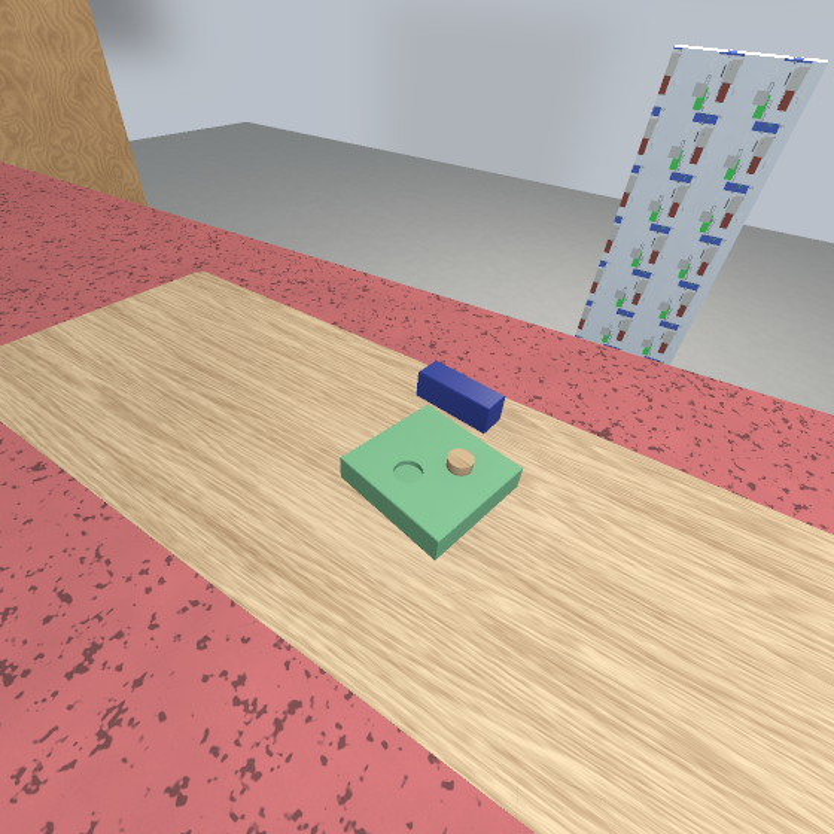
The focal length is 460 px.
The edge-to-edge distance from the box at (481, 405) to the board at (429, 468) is 2 cm.
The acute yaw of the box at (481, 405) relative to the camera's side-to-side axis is 40 degrees.
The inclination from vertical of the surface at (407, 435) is 90 degrees.
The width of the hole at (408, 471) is 2 cm.
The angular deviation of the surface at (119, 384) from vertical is 90 degrees.
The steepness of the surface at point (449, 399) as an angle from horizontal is 90 degrees.
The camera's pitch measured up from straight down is 49 degrees.
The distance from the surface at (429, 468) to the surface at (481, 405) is 7 cm.
